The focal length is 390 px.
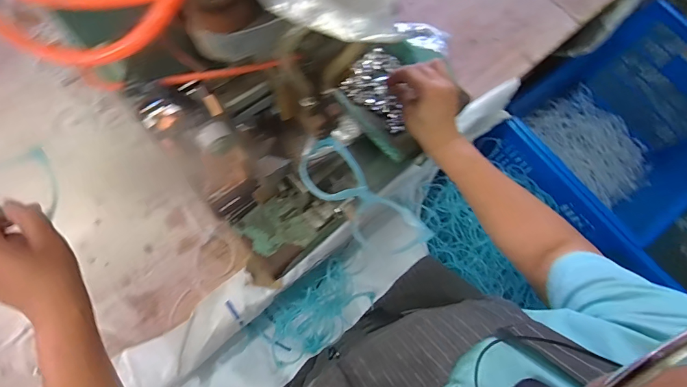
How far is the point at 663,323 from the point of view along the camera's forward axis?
25.6 cm

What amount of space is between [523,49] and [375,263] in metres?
0.45

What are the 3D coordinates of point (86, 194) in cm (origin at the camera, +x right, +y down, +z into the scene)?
(-35.4, 0.1, 53.9)

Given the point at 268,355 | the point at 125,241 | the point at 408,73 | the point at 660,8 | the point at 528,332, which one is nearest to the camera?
the point at 528,332

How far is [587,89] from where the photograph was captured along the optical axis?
152.5cm

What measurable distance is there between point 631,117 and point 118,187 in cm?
171.1

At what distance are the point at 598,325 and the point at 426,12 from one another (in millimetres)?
588

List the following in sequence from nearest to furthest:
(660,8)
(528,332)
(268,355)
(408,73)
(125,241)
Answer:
1. (528,332)
2. (408,73)
3. (125,241)
4. (268,355)
5. (660,8)

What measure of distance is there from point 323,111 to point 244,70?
88 mm

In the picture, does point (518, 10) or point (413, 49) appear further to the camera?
point (518, 10)

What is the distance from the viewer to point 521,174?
1080mm

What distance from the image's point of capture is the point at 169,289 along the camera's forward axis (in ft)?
1.63

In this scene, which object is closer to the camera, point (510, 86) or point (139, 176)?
point (139, 176)

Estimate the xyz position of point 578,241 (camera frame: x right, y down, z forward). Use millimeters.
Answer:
(263, 54, 436)

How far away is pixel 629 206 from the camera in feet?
4.46

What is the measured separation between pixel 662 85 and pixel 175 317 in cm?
168.5

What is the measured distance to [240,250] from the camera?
50.7 centimetres

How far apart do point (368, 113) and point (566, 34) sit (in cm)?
45.1

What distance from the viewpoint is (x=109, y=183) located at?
1.793 ft

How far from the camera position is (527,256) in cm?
45.6

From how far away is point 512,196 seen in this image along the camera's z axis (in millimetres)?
466

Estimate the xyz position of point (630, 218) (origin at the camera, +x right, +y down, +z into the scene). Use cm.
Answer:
(101.1, 8.8, 137.4)

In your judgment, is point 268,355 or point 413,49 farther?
point 268,355
